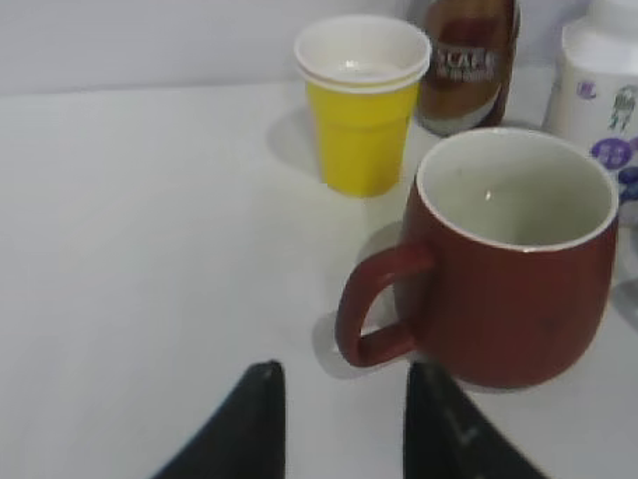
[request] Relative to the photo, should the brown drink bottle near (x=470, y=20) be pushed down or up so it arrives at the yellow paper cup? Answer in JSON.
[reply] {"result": "down"}
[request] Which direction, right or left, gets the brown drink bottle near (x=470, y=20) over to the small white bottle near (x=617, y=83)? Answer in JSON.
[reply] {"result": "right"}
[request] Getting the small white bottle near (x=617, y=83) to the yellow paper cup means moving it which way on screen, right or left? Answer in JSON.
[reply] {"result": "left"}
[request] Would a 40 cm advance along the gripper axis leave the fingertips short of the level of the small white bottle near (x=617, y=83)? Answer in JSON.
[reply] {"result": false}
